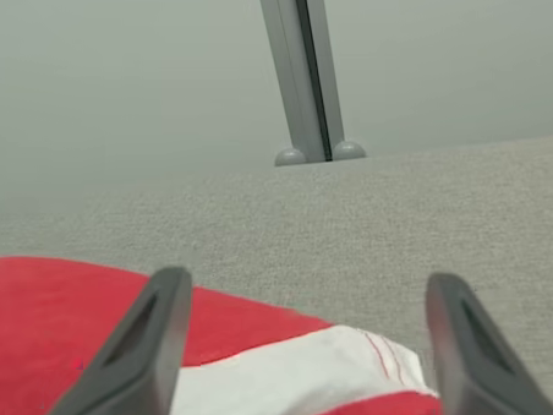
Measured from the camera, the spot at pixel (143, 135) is 0.751 meters away.
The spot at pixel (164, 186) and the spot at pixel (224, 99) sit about 0.288 meters from each other.
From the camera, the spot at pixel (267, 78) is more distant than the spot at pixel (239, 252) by 0.361 meters.
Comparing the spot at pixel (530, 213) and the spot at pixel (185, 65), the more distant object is the spot at pixel (185, 65).
